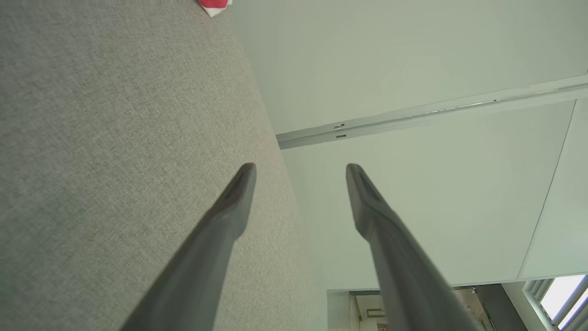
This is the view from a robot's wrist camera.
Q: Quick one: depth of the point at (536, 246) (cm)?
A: 87 cm
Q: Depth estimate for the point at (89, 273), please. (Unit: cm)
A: 11 cm
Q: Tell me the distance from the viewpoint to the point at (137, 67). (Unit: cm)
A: 15 cm
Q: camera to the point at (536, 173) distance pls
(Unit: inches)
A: 28 in
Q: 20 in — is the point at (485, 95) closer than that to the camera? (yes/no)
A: no
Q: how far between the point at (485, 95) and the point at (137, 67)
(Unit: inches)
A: 31 in
